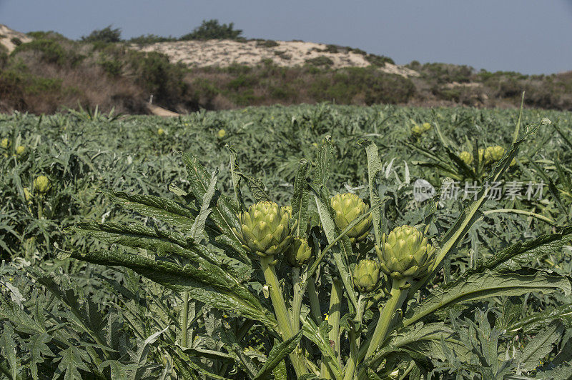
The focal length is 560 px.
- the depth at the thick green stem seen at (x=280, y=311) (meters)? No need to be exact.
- Approximately 0.98 m
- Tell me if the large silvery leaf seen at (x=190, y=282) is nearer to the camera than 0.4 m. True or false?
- False
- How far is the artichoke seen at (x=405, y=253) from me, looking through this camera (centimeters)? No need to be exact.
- Approximately 92 cm
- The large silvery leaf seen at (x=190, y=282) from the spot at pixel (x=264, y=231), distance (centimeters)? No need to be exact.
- Approximately 16 cm
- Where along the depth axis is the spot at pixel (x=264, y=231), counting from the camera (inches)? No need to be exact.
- Approximately 36 in
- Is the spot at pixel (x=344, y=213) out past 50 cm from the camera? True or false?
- True
